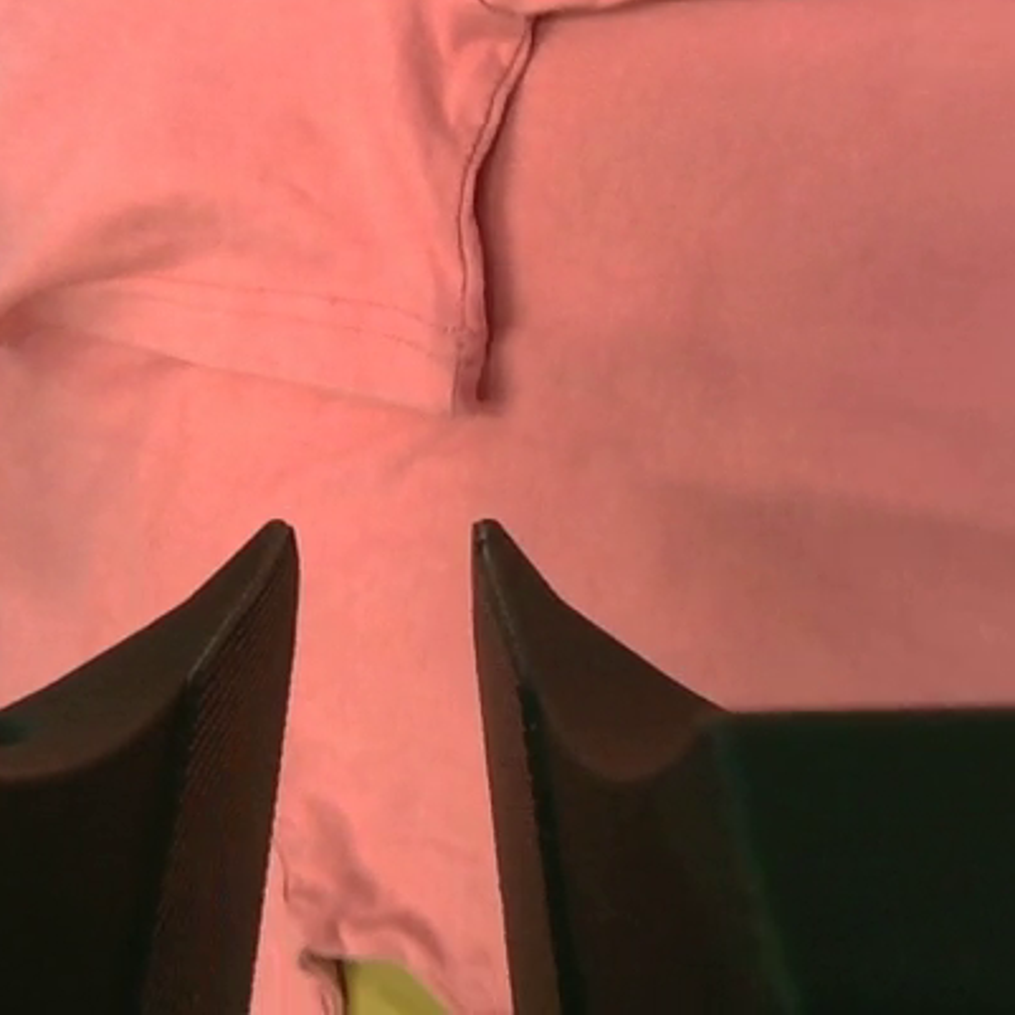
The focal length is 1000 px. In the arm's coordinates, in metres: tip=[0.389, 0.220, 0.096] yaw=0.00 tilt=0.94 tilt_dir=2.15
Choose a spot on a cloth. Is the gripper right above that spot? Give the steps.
Cloth: pixel (818, 256)
Spot straight below the gripper: (608, 467)
Gap right in the picture ≈ 0.042 m
Gap up in the picture ≈ 0.044 m
Picture right, in the arm's axes = (cos(yaw), sin(yaw)) = (cos(0.00), sin(0.00)) = (1.000, 0.000)
Picture up, in the arm's axes = (-sin(yaw), cos(yaw)) = (0.000, 1.000)
Move = gap right * picture right + gap up * picture up = 0.042 * (1.000, 0.000) + 0.044 * (0.000, 1.000) = (0.042, 0.044) m
Goal = tip + move = (0.389, 0.220) + (0.042, 0.044) = (0.431, 0.264) m
Length of the move = sqrt(0.042^2 + 0.044^2) = 0.061 m
Lined up (within 0.02 m)? 0.061 >= 0.02, so no
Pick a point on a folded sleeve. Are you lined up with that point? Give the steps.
Folded sleeve: pixel (211, 132)
Spot straight below the gripper: (608, 467)
Gap right in the picture ≈ -0.112 m
Gap up in the picture ≈ 0.079 m
Picture right, in the arm's axes = (cos(yaw), sin(yaw)) = (cos(0.00), sin(0.00)) = (1.000, 0.000)
Picture up, in the arm's axes = (-sin(yaw), cos(yaw)) = (0.000, 1.000)
Move = gap right * picture right + gap up * picture up = -0.112 * (1.000, 0.000) + 0.079 * (0.000, 1.000) = (-0.112, 0.079) m
Goal = tip + move = (0.389, 0.220) + (-0.112, 0.079) = (0.277, 0.299) m
Length of the move = sqrt((-0.112)^2 + 0.079^2) = 0.137 m
Lined up (within 0.02 m)? 0.137 >= 0.02, so no
